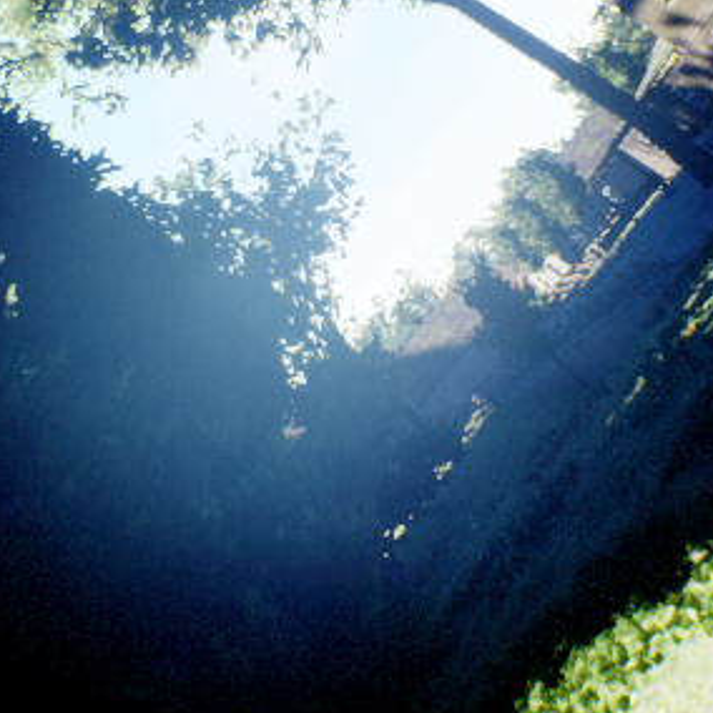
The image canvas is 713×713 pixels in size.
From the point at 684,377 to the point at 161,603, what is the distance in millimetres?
8123

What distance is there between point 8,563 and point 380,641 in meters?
5.24

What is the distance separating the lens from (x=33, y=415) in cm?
1310

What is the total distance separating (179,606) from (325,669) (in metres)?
2.43

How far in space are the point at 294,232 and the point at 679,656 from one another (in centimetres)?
3287

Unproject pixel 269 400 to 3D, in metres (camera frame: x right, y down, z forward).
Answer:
(-2.90, 1.18, 27.71)

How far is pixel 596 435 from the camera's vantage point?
41.3 feet

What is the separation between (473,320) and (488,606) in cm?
5720

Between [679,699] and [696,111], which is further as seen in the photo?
[696,111]

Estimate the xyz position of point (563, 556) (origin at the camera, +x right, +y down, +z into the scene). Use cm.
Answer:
(229, 207, 965)

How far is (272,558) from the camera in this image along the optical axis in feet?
42.9

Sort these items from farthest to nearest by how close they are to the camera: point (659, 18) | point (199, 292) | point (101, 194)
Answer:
point (659, 18) → point (101, 194) → point (199, 292)

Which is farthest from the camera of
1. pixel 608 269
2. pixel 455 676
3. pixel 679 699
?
pixel 608 269

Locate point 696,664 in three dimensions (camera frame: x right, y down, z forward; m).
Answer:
(1.96, 1.69, 5.17)

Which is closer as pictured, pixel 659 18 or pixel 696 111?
pixel 659 18

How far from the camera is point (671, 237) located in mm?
21220

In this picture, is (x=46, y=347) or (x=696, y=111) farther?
(x=696, y=111)

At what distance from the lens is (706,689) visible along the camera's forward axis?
16.0ft

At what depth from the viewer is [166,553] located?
12.8 m

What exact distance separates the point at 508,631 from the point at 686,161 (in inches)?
610

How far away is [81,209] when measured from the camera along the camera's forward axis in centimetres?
2618

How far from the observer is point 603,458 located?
1107cm

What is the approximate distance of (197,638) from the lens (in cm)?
1422
